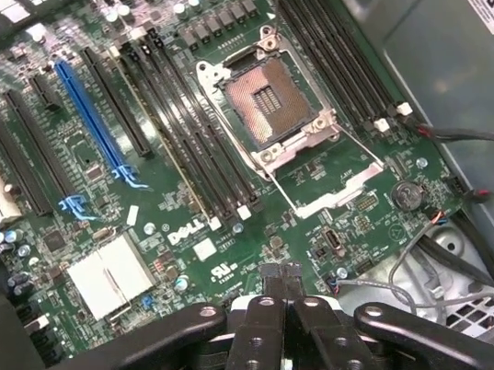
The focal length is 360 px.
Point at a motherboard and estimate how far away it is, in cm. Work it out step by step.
Location: (178, 133)
Edges: (6, 265), (365, 42)
Size in the image = sqrt((365 - 6)^2 + (265 - 42)^2) = 423 px
Actual size ≈ 30.8 cm
Distance from the camera = focal length * actual size / size in the image = 360 * 30.8 / 423 = 26.2 cm
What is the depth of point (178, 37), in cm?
27.3
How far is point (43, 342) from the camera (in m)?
0.241
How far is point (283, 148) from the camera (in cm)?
26.0
